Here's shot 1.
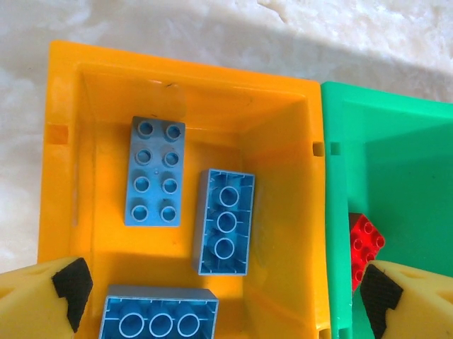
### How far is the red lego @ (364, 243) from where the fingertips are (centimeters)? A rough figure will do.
16 cm

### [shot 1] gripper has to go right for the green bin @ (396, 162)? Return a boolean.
true

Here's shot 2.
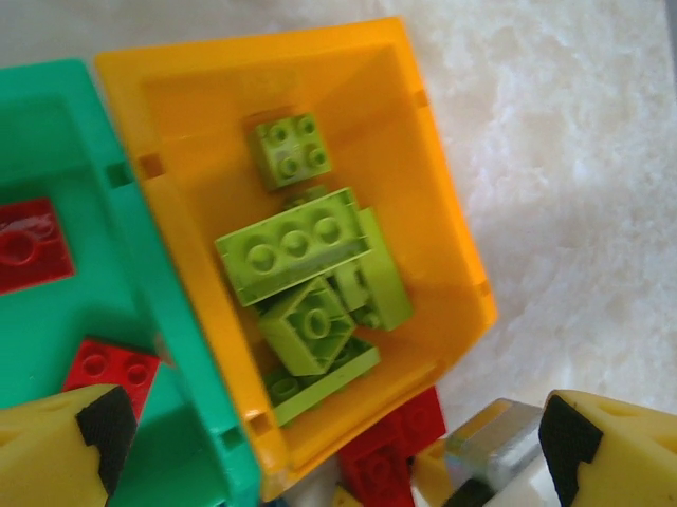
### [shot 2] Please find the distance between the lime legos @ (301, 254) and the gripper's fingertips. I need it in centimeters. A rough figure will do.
10 cm

